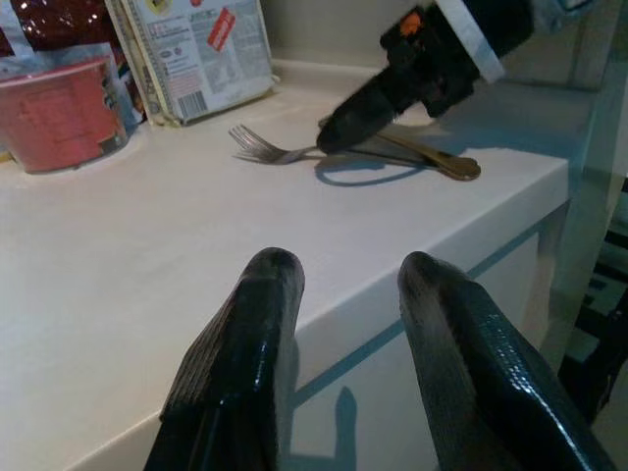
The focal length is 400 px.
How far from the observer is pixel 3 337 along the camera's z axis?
186mm

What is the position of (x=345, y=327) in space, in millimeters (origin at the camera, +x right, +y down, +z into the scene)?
(12, 41, 181)

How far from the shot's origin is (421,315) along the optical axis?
0.088 meters

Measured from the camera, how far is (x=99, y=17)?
0.425 m

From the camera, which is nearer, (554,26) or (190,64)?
(554,26)

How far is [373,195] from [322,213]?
0.116 ft

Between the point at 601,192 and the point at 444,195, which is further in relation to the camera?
the point at 601,192

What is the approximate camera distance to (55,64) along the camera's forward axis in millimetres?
429

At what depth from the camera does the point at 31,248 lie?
25.6 cm

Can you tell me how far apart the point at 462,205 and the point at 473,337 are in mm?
174

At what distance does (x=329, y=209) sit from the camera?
244 mm

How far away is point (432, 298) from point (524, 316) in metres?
0.338

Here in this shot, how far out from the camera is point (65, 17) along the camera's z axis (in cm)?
41.2

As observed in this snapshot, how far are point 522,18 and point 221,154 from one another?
0.803ft

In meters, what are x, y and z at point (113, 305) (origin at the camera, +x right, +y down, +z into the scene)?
(-0.101, 0.034, 0.194)

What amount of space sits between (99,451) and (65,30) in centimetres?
44.8

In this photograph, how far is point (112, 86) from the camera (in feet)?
1.298

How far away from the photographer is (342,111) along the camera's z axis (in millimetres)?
255

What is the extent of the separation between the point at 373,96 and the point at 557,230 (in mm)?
187

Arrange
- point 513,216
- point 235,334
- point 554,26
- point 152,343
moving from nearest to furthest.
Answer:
point 235,334 < point 152,343 < point 554,26 < point 513,216

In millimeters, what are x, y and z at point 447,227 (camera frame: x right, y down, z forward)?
(68, -5, 211)

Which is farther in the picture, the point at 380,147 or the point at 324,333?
the point at 380,147

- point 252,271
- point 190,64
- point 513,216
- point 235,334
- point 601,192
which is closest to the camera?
point 235,334
